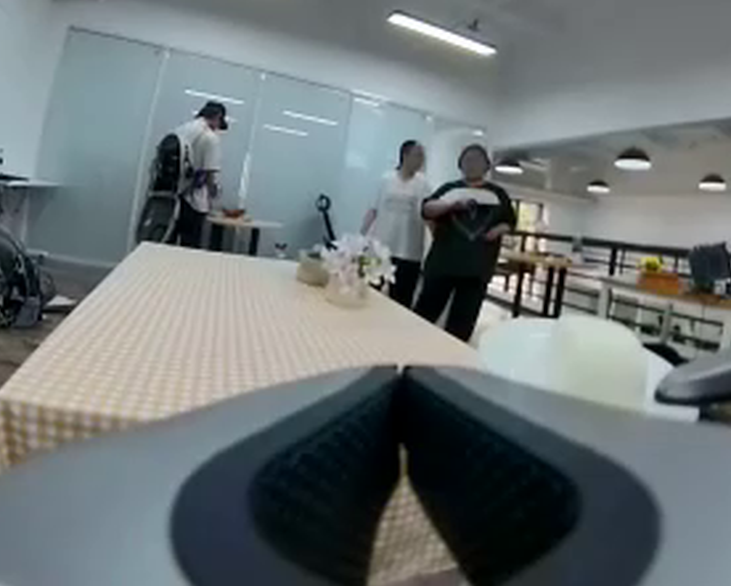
For this photo, is the point at [589, 57] or the point at [425, 54] closer to the camera? The point at [589, 57].
Measure the point at [591, 86] to the point at [515, 72], straight line. 1.40 metres.
What's the distance to the point at [86, 86] from the camera position? 3.23 metres.
The point at [109, 229] is how far from the camera? 3.71 metres.
